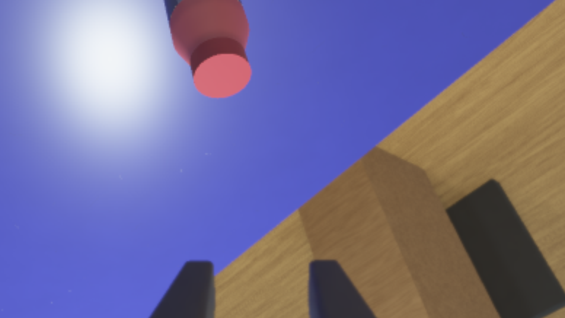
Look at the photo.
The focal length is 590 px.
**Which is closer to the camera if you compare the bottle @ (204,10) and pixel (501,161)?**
The bottle @ (204,10)

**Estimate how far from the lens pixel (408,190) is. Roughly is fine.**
Roughly 205 centimetres

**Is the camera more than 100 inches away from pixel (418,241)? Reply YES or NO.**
NO

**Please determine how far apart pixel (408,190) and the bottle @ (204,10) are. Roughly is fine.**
Roughly 181 centimetres

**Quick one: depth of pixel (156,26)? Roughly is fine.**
Roughly 40 centimetres

